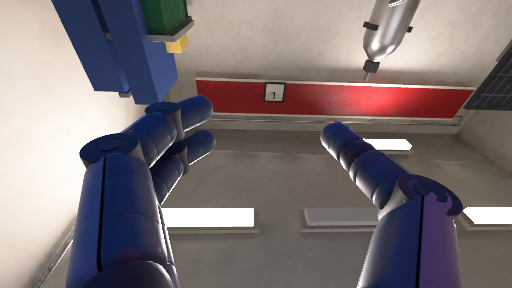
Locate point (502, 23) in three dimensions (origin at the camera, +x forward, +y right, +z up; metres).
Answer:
(4.351, 5.297, 2.589)

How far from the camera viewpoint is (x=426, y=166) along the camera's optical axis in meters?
5.01

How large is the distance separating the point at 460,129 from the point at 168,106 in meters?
8.68

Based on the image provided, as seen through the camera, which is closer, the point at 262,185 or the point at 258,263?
the point at 258,263

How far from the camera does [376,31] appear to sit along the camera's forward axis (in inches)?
110.75

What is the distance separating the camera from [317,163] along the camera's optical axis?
16.037 ft

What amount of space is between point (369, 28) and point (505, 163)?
555.4cm

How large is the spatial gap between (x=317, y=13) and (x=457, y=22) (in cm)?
304.5

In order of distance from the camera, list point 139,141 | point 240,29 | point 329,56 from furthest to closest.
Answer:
point 329,56 → point 240,29 → point 139,141

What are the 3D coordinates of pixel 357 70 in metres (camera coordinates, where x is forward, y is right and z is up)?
(4.873, 2.443, 1.769)

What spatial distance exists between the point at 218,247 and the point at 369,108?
487.7 cm

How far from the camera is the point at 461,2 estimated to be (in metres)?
4.08

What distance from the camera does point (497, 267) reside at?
3234 millimetres

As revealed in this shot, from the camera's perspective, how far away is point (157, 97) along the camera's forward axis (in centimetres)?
191.2

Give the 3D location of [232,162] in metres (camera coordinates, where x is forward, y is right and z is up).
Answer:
(4.762, -0.553, -0.435)

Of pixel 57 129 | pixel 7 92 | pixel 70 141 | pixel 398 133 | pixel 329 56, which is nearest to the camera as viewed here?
pixel 7 92

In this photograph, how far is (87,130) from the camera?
2.45m

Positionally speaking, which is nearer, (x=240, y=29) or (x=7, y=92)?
(x=7, y=92)

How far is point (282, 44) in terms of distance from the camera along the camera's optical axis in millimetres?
4442

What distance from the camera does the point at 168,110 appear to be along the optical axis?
97 millimetres

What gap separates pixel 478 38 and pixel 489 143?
2.80m

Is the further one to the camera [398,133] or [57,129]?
[398,133]

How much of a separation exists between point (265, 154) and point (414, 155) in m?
3.94
